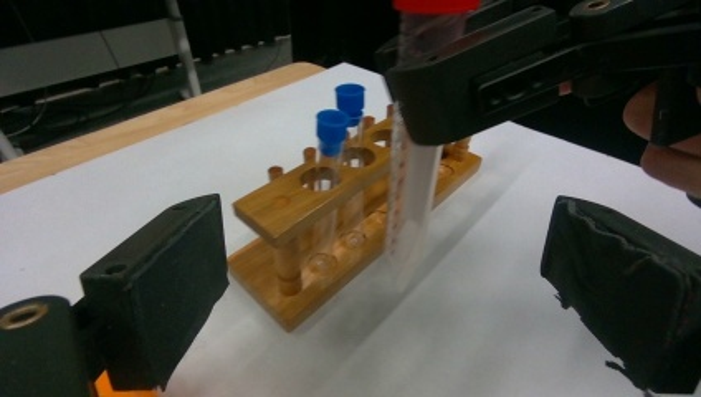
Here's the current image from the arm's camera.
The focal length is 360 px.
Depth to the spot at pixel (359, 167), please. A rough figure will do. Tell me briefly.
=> That's 207 millimetres.
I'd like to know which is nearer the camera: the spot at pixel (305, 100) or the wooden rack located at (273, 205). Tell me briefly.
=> That would be the wooden rack located at (273, 205).
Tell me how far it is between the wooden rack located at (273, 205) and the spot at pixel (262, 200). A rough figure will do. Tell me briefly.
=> That's roughly 7 millimetres.
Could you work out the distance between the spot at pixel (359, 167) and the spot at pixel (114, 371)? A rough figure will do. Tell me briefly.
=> It's about 157 millimetres.
